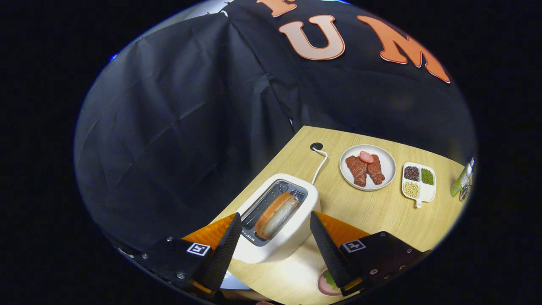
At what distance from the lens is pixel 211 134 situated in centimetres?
71.8

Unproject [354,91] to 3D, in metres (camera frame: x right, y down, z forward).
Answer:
(0.380, -0.367, 0.513)

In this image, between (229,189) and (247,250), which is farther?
(229,189)

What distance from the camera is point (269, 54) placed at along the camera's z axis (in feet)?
2.04

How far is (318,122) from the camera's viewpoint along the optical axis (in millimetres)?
900

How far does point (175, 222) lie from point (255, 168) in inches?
28.97

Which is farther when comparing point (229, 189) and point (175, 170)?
point (229, 189)

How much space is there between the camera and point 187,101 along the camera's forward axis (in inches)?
22.30

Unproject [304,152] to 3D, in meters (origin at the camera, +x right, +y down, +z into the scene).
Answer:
(0.126, -0.028, 0.578)

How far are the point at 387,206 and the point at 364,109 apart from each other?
1.729ft

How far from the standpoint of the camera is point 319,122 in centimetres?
89.5

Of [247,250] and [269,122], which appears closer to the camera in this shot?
[247,250]

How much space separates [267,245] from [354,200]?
0.29 m

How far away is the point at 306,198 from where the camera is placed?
0.24 metres

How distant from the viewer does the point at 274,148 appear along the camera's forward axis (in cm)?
108.4

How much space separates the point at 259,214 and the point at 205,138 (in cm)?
62.9

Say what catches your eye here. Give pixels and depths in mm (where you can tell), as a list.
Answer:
- white cable (321, 164)
- pink plate (325, 285)
- green bottle (461, 179)
- white plate (383, 178): 332 mm
- white toaster (291, 224): 205 mm

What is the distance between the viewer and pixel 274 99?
2.925 ft
